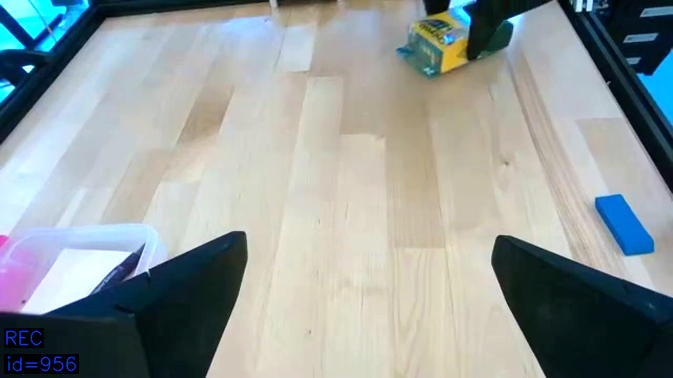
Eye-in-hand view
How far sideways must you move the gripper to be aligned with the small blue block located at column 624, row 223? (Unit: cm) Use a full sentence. The horizontal offset in the image from the tool tip to the small blue block located at column 624, row 223 is 21.5 cm to the right.
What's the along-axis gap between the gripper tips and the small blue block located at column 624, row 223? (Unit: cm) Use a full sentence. Along the gripper's pointing direction, the small blue block located at column 624, row 223 lies ahead of the fingertips by 14.6 cm.
